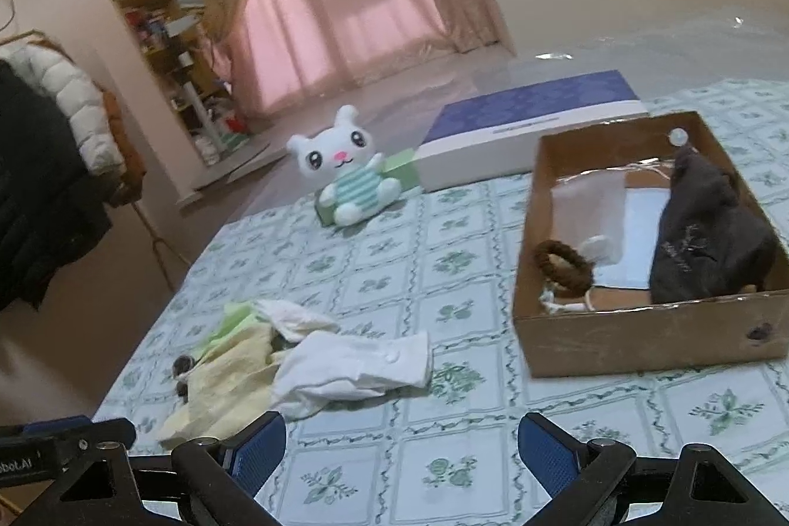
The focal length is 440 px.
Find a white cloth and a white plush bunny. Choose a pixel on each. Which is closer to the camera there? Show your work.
White cloth: pixel (332, 367), depth: about 38.2 cm
White plush bunny: pixel (338, 155), depth: about 62.6 cm
Compare the depths: 38.2 < 62.6
Answer: white cloth
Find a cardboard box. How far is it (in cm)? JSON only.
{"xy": [482, 136], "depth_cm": 60.0}
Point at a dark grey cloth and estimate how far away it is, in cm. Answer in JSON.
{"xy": [714, 245], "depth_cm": 27.0}
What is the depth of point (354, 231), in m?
0.661
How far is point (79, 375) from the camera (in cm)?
124.6
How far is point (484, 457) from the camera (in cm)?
29.6
